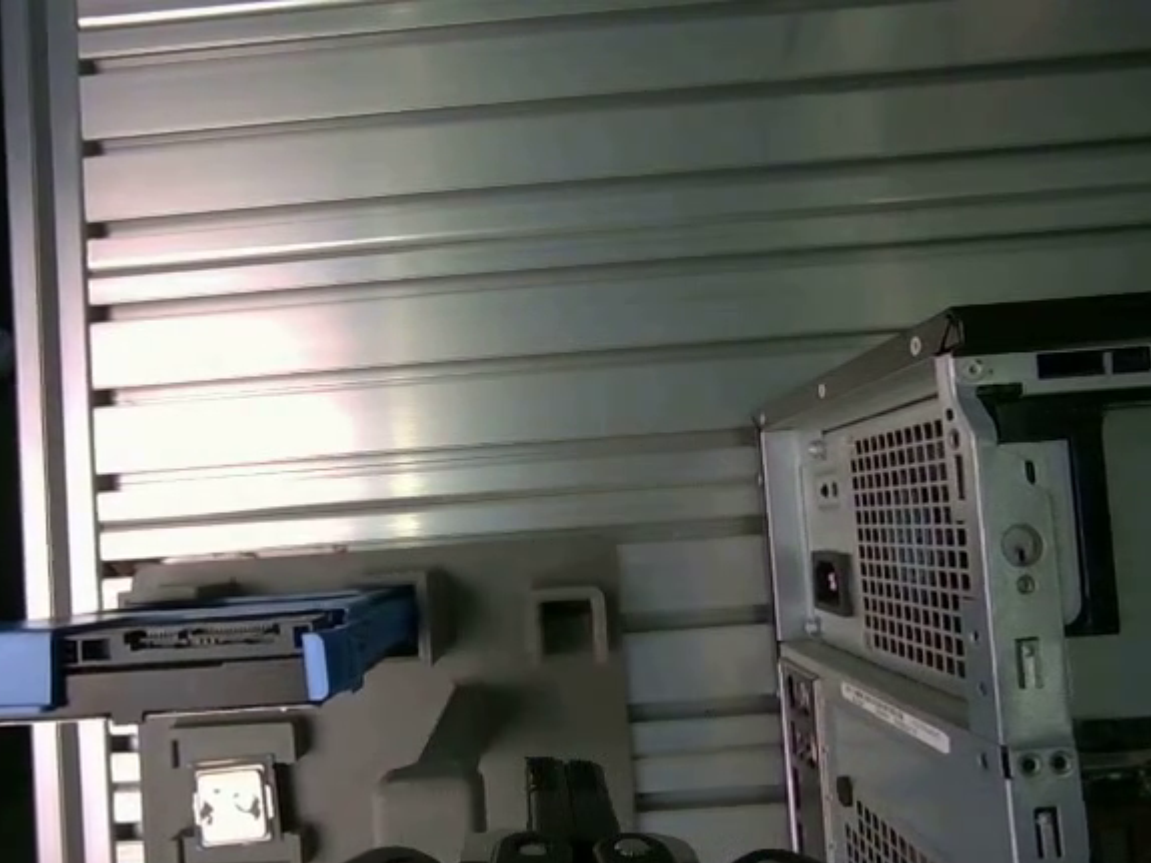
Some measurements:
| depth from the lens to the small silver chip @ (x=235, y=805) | 33.6 cm |
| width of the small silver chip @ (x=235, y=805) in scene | 3.4 cm |
